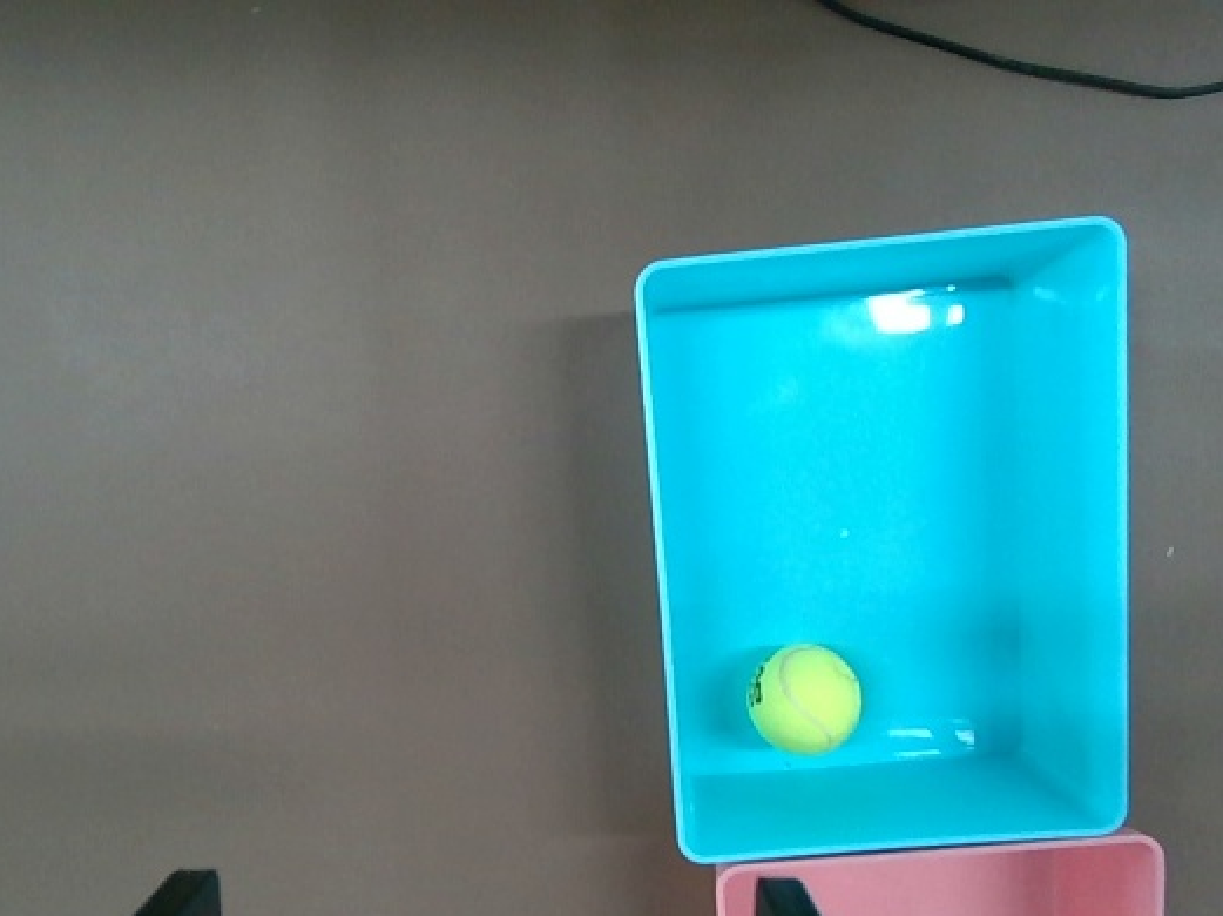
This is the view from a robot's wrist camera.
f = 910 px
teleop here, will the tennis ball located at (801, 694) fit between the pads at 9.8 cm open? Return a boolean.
true
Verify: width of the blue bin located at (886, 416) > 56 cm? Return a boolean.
false
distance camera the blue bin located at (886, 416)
Roughly 54.7 cm from the viewpoint.
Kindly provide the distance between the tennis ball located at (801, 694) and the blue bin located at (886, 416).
I'd say 17.7 cm.
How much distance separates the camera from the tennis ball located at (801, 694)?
Depth: 51.3 cm.
